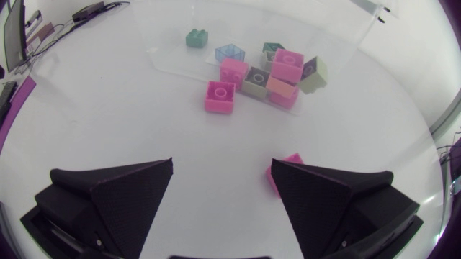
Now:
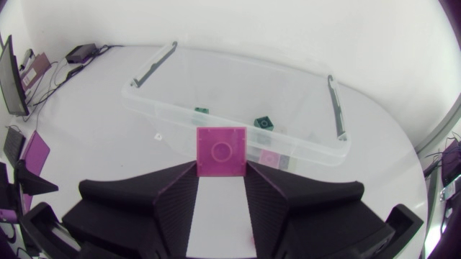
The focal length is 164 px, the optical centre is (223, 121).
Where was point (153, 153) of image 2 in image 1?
[141, 63]
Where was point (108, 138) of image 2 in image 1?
[96, 58]
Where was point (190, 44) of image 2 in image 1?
out of view
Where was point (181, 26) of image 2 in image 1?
out of view
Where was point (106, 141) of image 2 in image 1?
[94, 61]
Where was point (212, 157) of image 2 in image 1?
moved
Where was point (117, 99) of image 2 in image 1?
[116, 32]
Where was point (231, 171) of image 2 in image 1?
moved
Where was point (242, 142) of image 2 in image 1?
moved
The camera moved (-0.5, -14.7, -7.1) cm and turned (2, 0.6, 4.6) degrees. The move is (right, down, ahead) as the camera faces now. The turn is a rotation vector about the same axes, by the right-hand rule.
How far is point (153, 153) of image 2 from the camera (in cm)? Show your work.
Match in image 1: (141, 63)
Lens distortion: too large to triangulate
Estimated depth ≈ 31.5 cm
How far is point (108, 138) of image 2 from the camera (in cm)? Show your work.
Match in image 1: (96, 58)
Lens distortion: too large to triangulate
Estimated depth ≈ 32.9 cm
